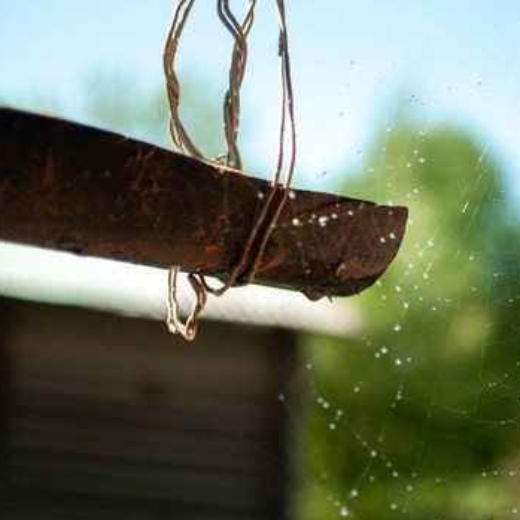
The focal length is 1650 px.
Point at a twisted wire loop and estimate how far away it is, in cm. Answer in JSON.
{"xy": [175, 306], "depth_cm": 69.0}
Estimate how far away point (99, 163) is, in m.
0.580
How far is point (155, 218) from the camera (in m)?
0.601
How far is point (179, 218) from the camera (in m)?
0.608
